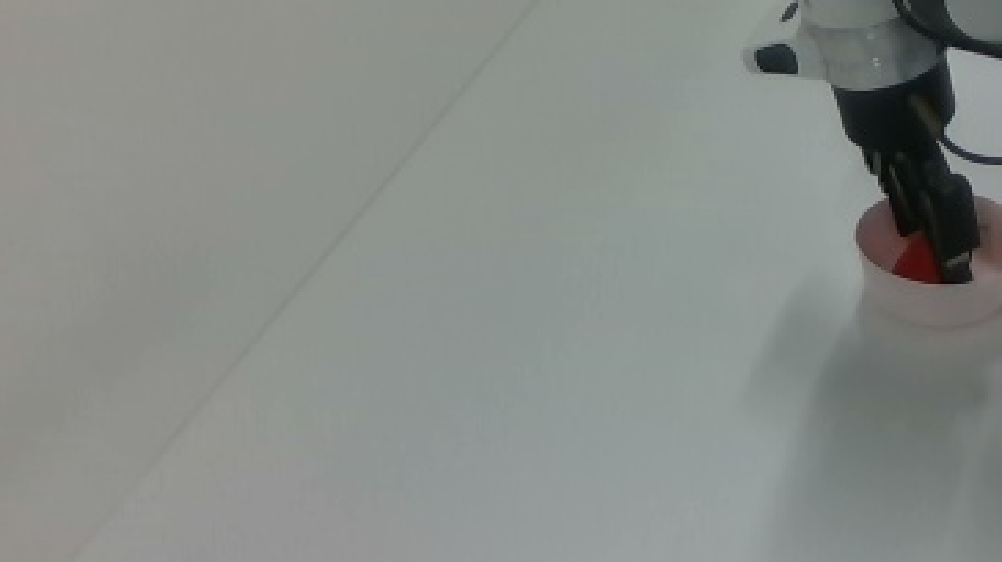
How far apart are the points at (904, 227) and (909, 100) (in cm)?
16.3
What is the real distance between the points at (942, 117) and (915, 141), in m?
0.024
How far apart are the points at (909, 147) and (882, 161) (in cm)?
5.8
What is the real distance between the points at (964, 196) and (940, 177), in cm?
2.1
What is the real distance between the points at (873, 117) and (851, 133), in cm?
2.8
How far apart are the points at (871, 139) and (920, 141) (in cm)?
3.1
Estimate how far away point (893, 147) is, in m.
1.072
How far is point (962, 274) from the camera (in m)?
1.126
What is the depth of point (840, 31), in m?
1.017
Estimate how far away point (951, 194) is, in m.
1.060
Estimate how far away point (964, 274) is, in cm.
112.6
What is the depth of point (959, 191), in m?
1.061
